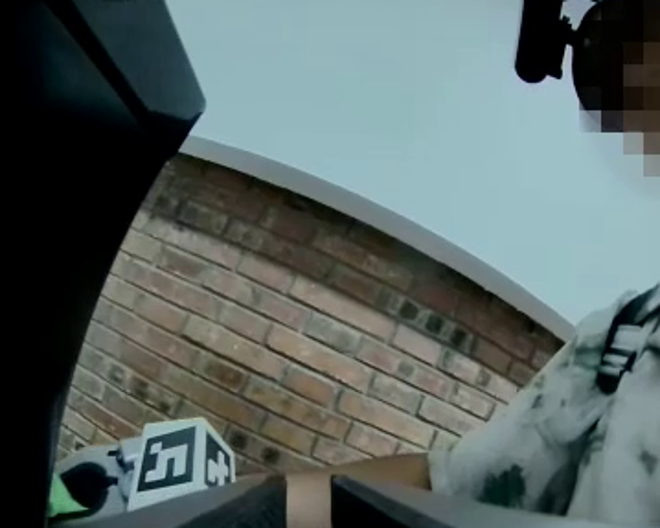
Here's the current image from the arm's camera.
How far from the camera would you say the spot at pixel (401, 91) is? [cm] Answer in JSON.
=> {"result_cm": 53.3}
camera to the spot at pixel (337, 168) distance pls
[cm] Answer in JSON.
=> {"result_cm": 48.4}
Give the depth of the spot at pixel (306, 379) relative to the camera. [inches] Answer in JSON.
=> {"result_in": 20.4}
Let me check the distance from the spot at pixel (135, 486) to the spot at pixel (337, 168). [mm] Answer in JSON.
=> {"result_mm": 501}
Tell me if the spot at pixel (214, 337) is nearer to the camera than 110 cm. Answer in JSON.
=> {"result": true}
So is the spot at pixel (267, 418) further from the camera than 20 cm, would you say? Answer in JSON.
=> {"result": true}
